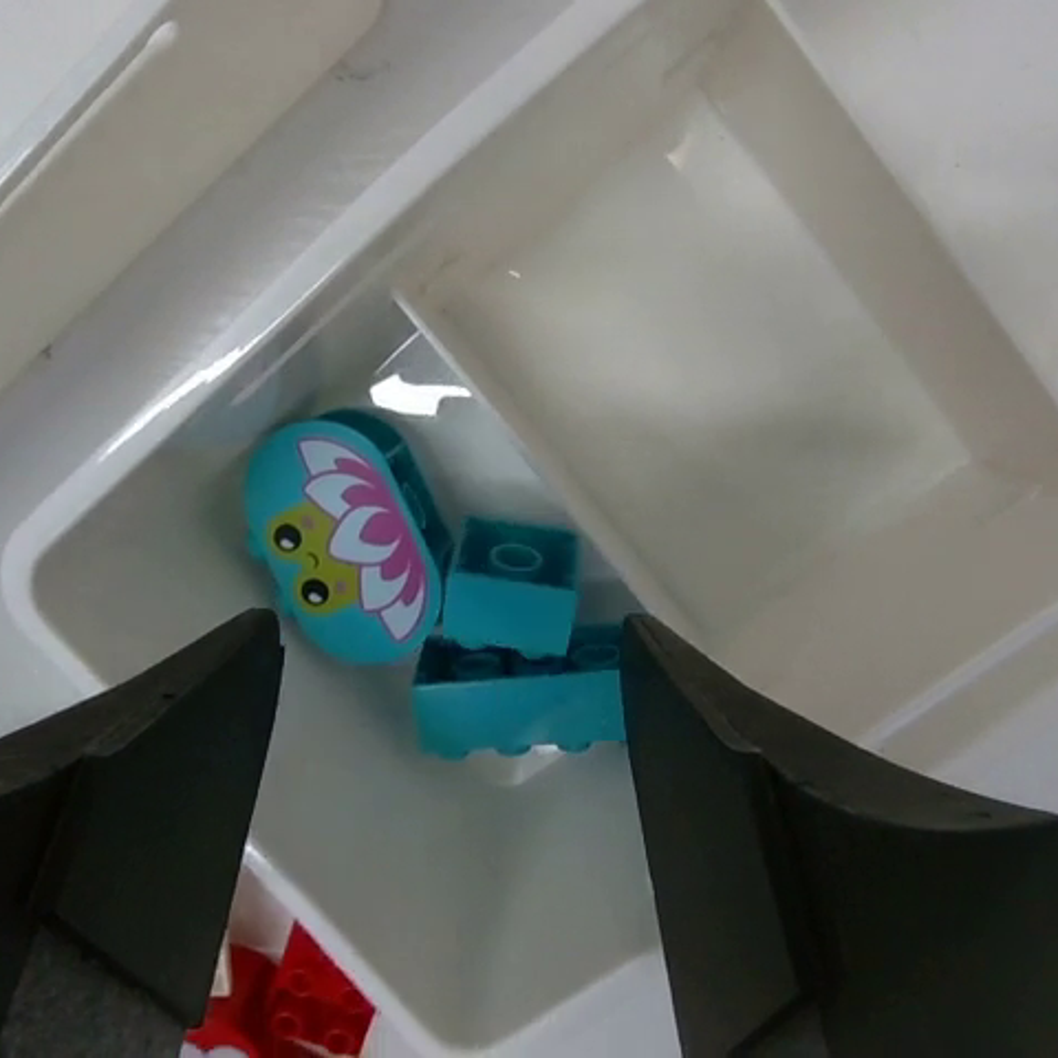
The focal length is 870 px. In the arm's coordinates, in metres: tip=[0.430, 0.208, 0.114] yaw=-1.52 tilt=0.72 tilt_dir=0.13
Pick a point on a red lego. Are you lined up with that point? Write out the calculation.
Red lego: pixel (316, 1003)
Where the gripper would land if lowered vertically: (478, 555)
Error right in the image: about -0.049 m
Error up in the image: about -0.138 m
Image right, in the arm's axes = (cos(yaw), sin(yaw)) = (cos(-1.52), sin(-1.52)) = (0.051, -0.999)
Image up, in the arm's axes = (-sin(yaw), cos(yaw)) = (0.999, 0.051)
Move = error right * image right + error up * image up = -0.049 * (0.051, -0.999) + (-0.138) * (0.999, 0.051) = (-0.140, 0.042) m
Target = tip + move = (0.430, 0.208) + (-0.140, 0.042) = (0.290, 0.250) m
Distance to move = sqrt((-0.140)^2 + 0.042^2) = 0.146 m
Lined up (within 0.02 m)? 0.146 >= 0.02, so no
